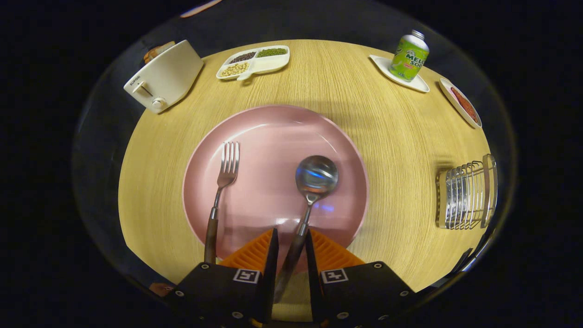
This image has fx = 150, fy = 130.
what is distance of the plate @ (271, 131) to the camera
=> The plate @ (271, 131) sits about 19.1 centimeters away.
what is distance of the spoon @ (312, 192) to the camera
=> The spoon @ (312, 192) sits about 15.3 centimeters away.
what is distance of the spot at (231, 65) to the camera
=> The spot at (231, 65) sits about 26.1 centimeters away.
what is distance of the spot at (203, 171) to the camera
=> The spot at (203, 171) sits about 17.5 centimeters away.
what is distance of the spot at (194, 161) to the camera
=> The spot at (194, 161) sits about 16.4 centimeters away.
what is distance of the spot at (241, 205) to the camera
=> The spot at (241, 205) sits about 16.9 centimeters away.
